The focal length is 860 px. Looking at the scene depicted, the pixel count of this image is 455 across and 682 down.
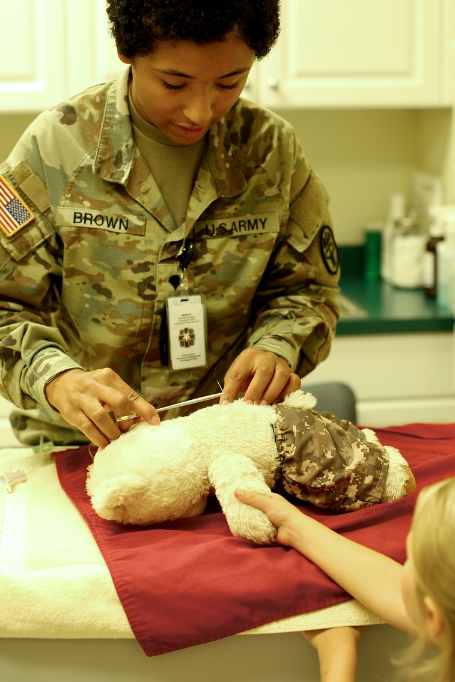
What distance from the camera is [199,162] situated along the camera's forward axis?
51.2 inches

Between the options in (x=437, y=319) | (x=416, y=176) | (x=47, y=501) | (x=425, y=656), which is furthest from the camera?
(x=416, y=176)

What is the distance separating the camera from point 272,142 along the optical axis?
134 centimetres

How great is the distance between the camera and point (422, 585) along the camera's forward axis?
28.4 inches

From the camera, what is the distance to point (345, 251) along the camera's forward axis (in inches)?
111

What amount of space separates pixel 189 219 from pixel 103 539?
49 cm

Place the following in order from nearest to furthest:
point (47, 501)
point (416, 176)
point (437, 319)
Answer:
1. point (47, 501)
2. point (437, 319)
3. point (416, 176)

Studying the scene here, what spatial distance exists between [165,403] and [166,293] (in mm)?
186

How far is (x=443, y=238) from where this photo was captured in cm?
250

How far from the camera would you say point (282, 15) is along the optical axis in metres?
2.31

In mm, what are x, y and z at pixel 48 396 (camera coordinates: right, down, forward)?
(-226, 70, 1099)

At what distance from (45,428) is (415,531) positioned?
0.83m

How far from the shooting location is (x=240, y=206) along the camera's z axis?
51.8 inches

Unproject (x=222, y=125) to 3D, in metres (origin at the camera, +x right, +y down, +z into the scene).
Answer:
(-0.01, -0.33, 1.31)

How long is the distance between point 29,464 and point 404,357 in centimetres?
133

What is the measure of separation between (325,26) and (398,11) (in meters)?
0.20

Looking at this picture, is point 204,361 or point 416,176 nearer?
point 204,361

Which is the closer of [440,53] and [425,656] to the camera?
[425,656]

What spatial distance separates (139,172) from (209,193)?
0.35 feet

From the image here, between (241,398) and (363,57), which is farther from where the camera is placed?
(363,57)

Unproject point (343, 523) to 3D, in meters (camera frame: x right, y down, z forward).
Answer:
(0.14, 0.22, 1.03)

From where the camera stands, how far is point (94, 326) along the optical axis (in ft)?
4.29

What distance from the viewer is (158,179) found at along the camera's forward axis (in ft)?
4.18
